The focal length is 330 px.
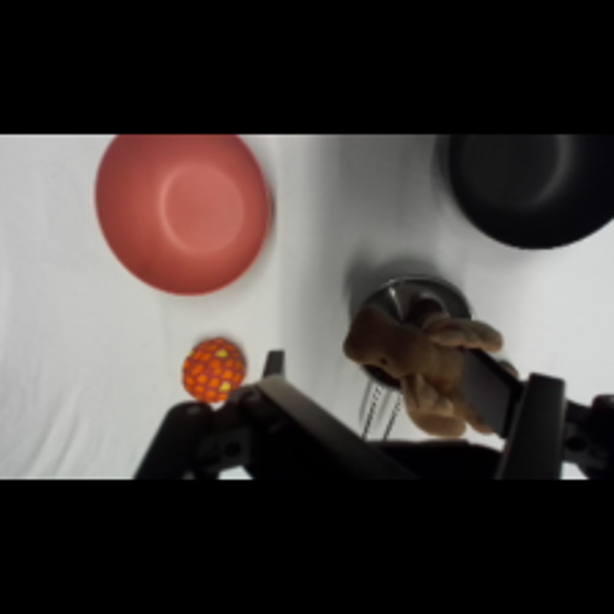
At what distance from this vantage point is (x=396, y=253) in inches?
15.08

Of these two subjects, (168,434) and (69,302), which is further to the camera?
(69,302)

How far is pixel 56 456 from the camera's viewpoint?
479 mm

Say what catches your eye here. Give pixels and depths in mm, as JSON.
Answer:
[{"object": "dotted orange-red ball", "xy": [215, 371], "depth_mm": 377}, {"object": "pink bowl", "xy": [182, 209], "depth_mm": 379}]

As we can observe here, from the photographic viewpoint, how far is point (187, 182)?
0.372 meters

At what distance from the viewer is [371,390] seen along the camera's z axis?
1.403ft

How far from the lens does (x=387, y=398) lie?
0.429m

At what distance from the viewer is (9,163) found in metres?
0.378

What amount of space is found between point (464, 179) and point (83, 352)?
50.8cm

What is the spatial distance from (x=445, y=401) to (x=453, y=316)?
0.417 ft

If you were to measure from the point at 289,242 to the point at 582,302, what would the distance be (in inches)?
13.73

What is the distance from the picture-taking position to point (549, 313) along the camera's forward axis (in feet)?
1.283

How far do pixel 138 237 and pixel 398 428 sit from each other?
1.291ft

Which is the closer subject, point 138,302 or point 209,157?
point 209,157

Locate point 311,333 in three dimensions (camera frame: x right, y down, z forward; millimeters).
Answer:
(4, 27, 413)

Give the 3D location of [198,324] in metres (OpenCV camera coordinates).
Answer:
(-0.138, 0.017, 0.417)

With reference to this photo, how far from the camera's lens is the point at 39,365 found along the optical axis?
0.443 m

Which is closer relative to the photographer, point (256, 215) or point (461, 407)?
point (461, 407)
